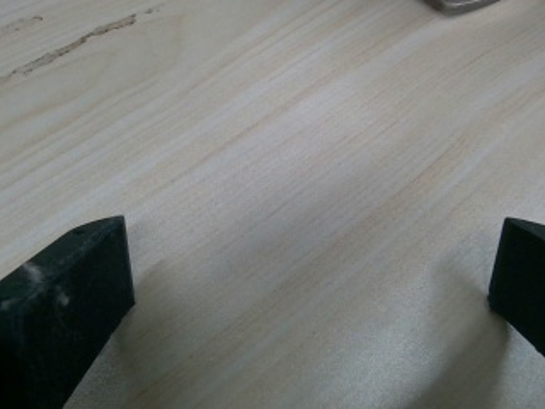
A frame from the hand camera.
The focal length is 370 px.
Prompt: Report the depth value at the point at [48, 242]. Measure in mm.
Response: Roughly 104 millimeters.

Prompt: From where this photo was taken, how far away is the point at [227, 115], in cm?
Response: Roughly 12.4 centimeters.

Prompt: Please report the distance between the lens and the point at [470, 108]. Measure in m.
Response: Its depth is about 0.124 meters.

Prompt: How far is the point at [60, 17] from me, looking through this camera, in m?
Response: Roughly 0.147 meters from the viewpoint.

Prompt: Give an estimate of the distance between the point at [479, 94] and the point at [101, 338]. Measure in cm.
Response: They're about 13.5 centimeters apart.

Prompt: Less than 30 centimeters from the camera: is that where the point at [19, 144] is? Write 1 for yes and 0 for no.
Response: 1

